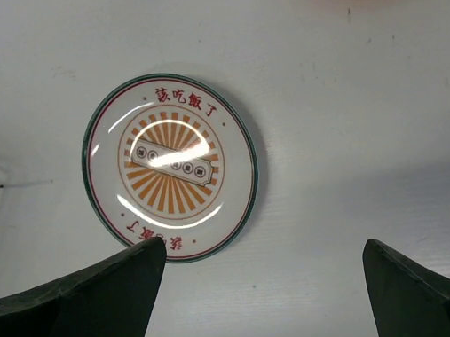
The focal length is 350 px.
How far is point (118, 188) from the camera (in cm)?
35.6
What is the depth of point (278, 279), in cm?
34.4
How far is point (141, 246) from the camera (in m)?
0.13
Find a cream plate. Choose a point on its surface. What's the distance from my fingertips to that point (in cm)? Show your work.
Where the fingertips would meet: at (262, 247), depth ≈ 14.9 cm
Cream plate: at (170, 168), depth ≈ 34.2 cm
Forward = object depth - fingertip depth = 34.2 - 14.9 = 19.3 cm
Right of the fingertips ≈ -9.7 cm
Down from the fingertips ≈ -5.2 cm
Straight-line distance = sqrt(forward^2 + right^2 + down^2) = sqrt(19.3^2 + (-9.7)^2 + (-5.2)^2) = 22.2 cm
